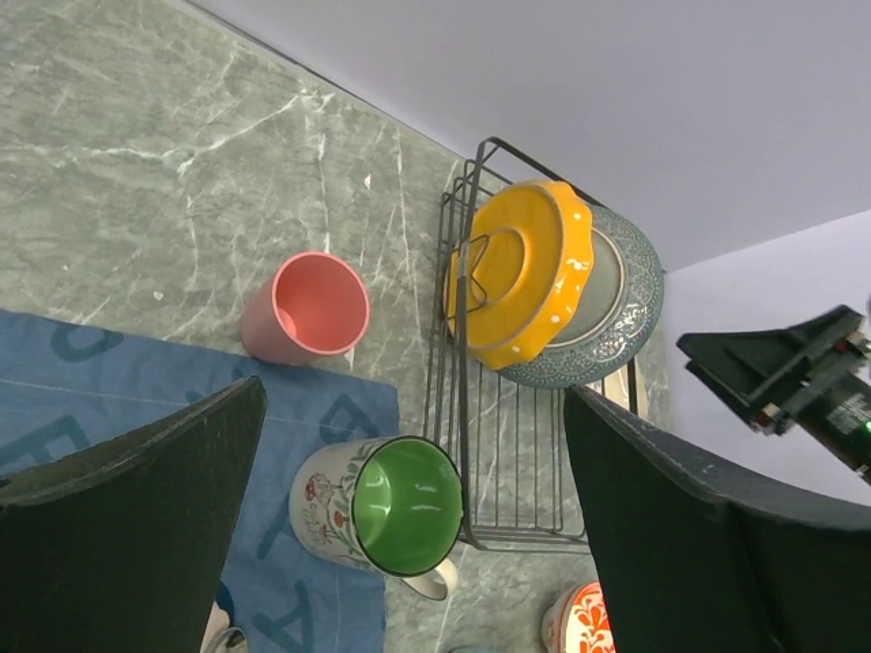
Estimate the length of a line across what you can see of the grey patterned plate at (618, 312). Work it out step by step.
Real size ~ 16.9 cm
Edge pixels: (554, 388), (642, 232)
Size in pixels = sqrt((642 - 554)**2 + (388 - 232)**2) = 179 px
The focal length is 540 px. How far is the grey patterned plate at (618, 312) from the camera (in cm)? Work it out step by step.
Depth = focal length * real size / size in pixels = 540 * 16.9 / 179 = 51.0 cm
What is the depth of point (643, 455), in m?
0.093
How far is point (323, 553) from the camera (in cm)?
41.7
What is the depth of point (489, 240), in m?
0.548
